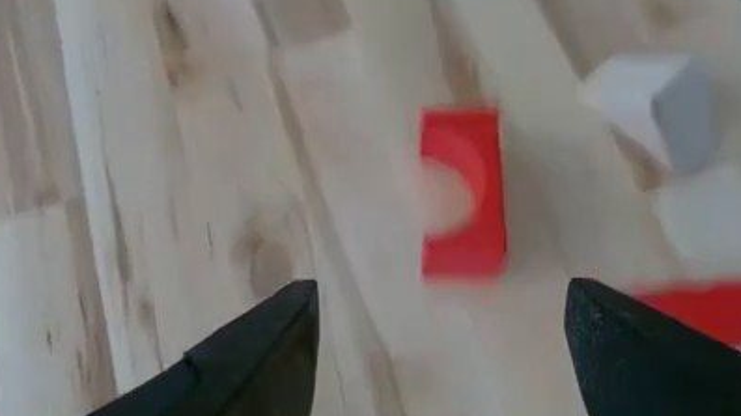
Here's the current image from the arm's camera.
[request] What's the actual width across the tan block? Roughly is fine.
[reply] 4 cm.
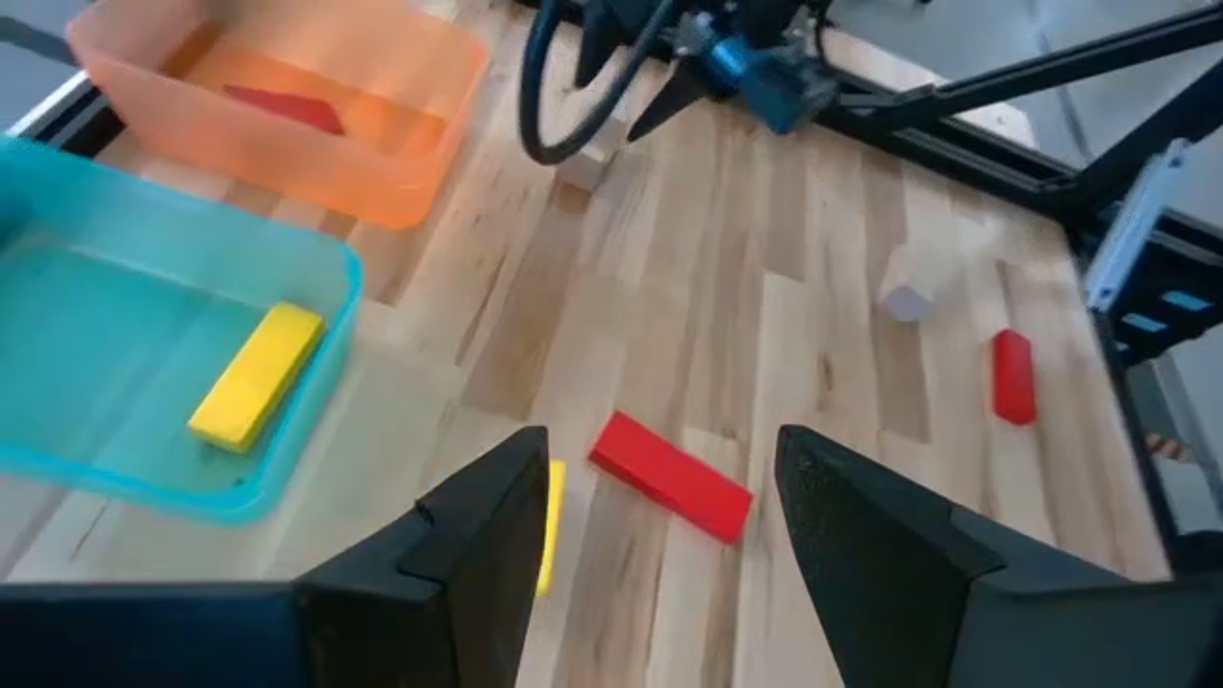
[request] What's the actual width across the red bar? Roughly is fine.
[reply] 3 cm.
